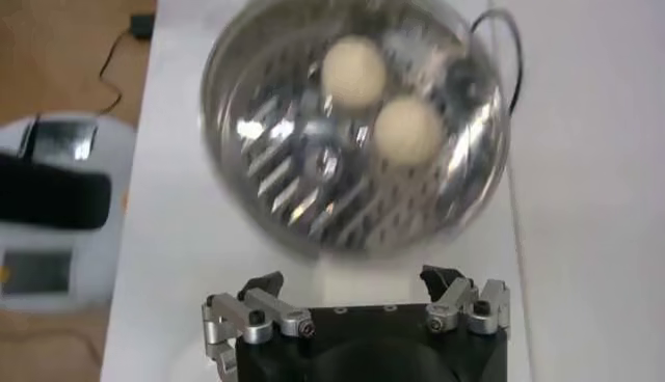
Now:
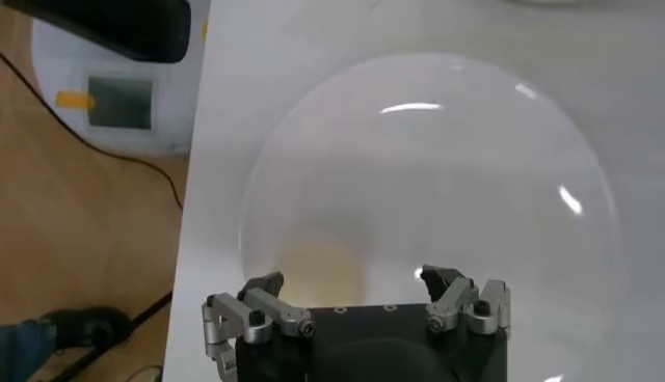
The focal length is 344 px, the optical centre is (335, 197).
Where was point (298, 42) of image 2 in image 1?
[176, 296]
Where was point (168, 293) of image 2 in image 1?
out of view
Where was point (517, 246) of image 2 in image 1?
out of view
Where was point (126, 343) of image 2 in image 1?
out of view
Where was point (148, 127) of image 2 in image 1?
[65, 289]
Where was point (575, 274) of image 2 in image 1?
out of view
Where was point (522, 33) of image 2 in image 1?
[327, 274]
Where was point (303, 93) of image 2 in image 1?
[181, 333]
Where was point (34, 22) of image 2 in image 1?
out of view
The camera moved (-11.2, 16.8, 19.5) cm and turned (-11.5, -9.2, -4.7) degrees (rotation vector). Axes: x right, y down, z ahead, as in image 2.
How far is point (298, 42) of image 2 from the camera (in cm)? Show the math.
In image 1: (176, 296)
Lens distortion: small
With the camera's turn undone = (176, 296) rotated by (11.5, 9.2, 4.7) degrees = (239, 211)
Shift in y = 211 - 42 = 169 px
Pixels from centre = 211 - 197 = 14 px
Depth = (focal length · move down - pixels from centre · move ahead) / shift = (344 · 16.8 - 14 · 19.5) / 169 = (5779.2 - 273) / 169 = 5506.2 / 169 = 32.6 cm
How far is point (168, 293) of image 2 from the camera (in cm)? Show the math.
In image 1: out of view, so can't triangulate
Depth by eye ≈ 102.5 cm
